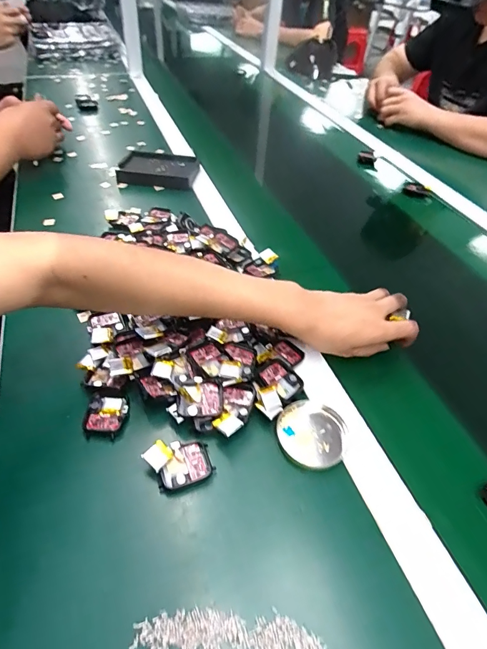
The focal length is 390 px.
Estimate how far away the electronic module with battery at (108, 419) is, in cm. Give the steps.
Opposite edges: (84, 417), (128, 417)
Physical span ~ 4.2 cm
Span in the image = 128 - 84 = 44 px
Distance from the camera = focal length * physical span / span in the image = 390 * 4.2 / 44 = 37.2 cm
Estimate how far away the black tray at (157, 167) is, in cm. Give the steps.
Opposite edges: (117, 165), (198, 173)
Physical span ~ 15.2 cm
Span in the image = sqrt((198 - 117)**2 + (173 - 165)**2) = 81 px
Distance from the camera = focal length * physical span / span in the image = 390 * 15.2 / 81 = 73.2 cm
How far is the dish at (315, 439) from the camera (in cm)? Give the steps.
Opposite edges: (275, 433), (346, 433)
Physical span ~ 6.7 cm
Span in the image = 346 - 275 = 71 px
Distance from the camera = focal length * physical span / span in the image = 390 * 6.7 / 71 = 36.8 cm
